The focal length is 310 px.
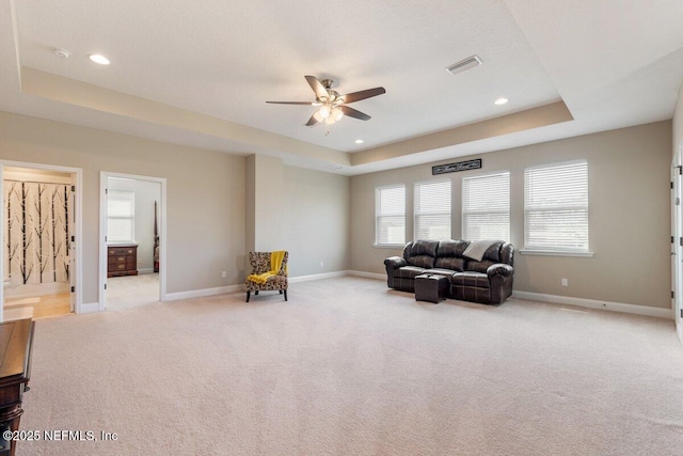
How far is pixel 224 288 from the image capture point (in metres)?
6.20

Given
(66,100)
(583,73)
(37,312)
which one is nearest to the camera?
(583,73)

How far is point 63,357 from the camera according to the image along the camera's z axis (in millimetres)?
3055

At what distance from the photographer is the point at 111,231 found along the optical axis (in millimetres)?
8875

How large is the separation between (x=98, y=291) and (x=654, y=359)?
6.97m

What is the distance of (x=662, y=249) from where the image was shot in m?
4.47

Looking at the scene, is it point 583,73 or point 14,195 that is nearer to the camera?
point 583,73

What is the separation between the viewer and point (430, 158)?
6742mm

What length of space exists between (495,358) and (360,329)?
1.54 meters

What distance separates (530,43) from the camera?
8.62 ft

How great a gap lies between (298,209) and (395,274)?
2795 mm

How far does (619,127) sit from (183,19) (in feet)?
19.6

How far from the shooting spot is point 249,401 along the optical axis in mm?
2273

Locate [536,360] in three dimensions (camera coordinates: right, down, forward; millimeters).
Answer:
(1855, 1260, 2979)

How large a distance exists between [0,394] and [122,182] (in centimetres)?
915

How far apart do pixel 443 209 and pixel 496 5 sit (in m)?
4.69

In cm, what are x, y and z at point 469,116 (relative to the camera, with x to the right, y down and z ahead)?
(208, -181, 509)

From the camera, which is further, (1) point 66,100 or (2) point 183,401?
(1) point 66,100

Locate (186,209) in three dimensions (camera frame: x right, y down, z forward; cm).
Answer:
(-285, -33, 574)

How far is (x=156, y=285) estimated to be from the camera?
7.19 metres

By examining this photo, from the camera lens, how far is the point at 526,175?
18.8ft

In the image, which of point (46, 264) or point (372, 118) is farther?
point (46, 264)

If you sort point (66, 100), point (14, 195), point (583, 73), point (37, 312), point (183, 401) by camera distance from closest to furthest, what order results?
point (183, 401)
point (583, 73)
point (66, 100)
point (37, 312)
point (14, 195)
